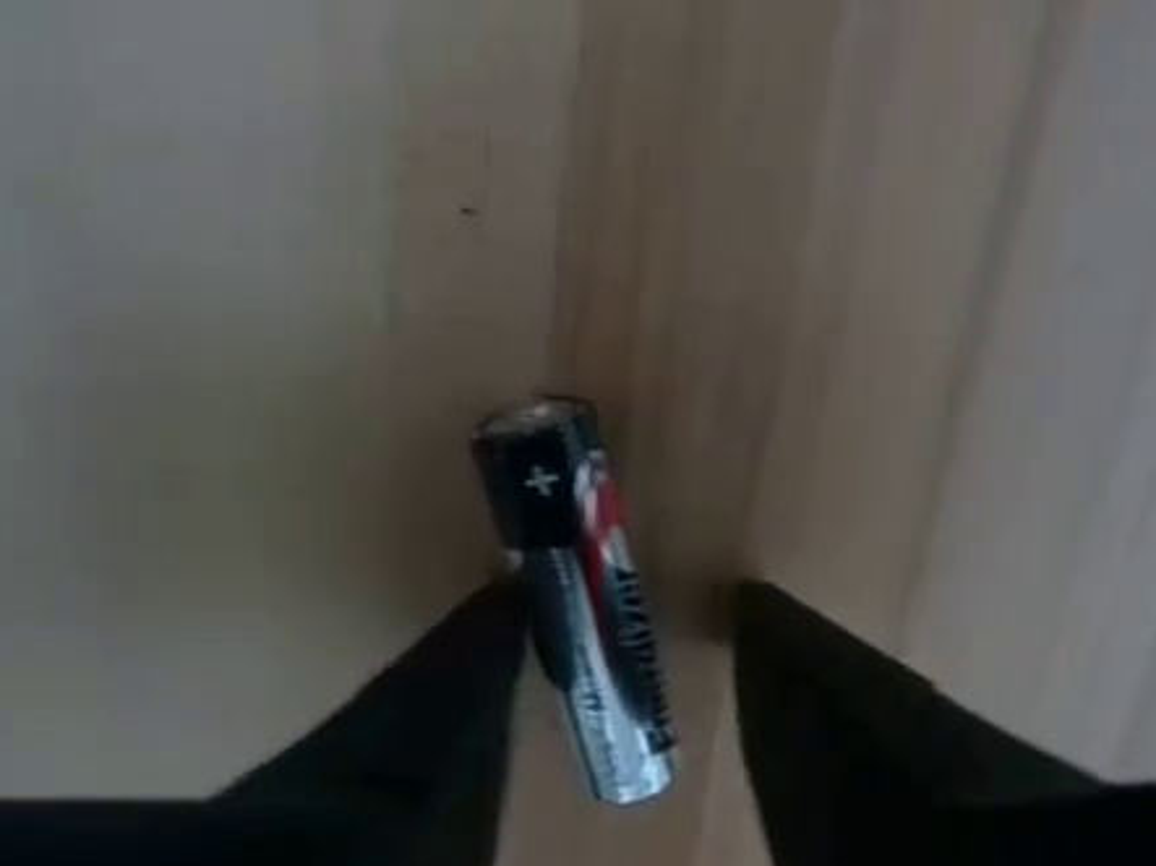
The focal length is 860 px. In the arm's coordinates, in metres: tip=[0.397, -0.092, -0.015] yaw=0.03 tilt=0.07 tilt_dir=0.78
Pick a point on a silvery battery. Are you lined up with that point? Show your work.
Silvery battery: at (541, 455)
Going straight down, the gripper lands at: (601, 620)
Offset right in the picture ~ -0.009 m
Offset up in the picture ~ 0.027 m
Picture right, in the arm's axes = (cos(yaw), sin(yaw)) = (cos(0.03), sin(0.03)) = (1.000, 0.030)
Picture up, in the arm's axes = (-sin(yaw), cos(yaw)) = (-0.030, 1.000)
Move = offset right * picture right + offset up * picture up = -0.009 * (1.000, 0.030) + 0.027 * (-0.030, 1.000) = (-0.010, 0.027) m
Target = tip + move = (0.397, -0.092) + (-0.010, 0.027) = (0.387, -0.065) m
Distance to move = sqrt((-0.010)**2 + 0.027**2) = 0.029 m
Lined up (within 0.02 m)? 0.029 >= 0.02, so no
